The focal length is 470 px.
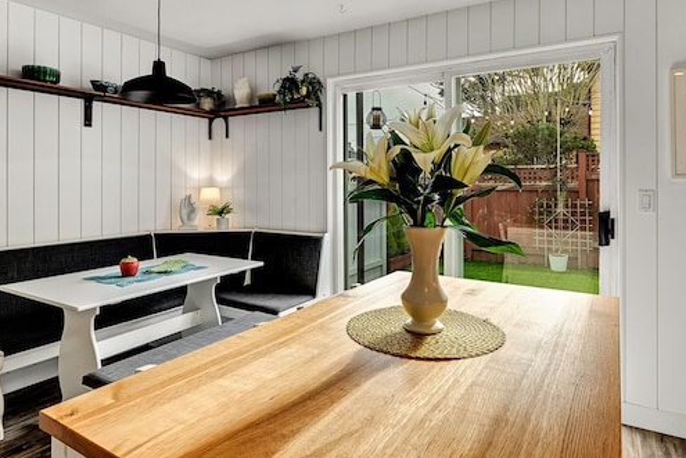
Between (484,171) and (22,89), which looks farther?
(22,89)

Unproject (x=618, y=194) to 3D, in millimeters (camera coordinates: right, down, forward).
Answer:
(1542, -188, 2627)

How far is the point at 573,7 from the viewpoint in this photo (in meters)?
2.72

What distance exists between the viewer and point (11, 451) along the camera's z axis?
2.33 m

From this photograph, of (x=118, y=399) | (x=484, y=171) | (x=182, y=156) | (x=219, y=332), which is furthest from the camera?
(x=182, y=156)

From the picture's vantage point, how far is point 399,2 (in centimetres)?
299

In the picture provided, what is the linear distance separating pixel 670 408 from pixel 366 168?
2.43 m

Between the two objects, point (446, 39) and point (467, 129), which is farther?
point (446, 39)

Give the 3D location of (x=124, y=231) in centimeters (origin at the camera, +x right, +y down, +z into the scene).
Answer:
(-168, 2, 368)

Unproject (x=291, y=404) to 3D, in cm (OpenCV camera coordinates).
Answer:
(-9, 30, 80)

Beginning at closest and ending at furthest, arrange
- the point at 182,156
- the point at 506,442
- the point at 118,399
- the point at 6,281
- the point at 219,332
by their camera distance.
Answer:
the point at 506,442, the point at 118,399, the point at 219,332, the point at 6,281, the point at 182,156

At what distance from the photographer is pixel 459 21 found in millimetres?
3081

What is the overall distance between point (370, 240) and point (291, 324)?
2411 mm

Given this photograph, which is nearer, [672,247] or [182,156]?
[672,247]

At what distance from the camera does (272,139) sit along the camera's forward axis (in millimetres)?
4009

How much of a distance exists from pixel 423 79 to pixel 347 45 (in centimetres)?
66

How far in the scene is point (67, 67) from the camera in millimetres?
3319

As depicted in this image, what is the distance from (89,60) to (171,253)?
1.49 m

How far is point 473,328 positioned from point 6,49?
330 cm

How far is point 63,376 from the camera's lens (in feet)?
7.73

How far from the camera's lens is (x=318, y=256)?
3561mm

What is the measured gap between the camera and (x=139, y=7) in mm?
3133

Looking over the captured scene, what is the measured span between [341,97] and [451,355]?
3.02 metres
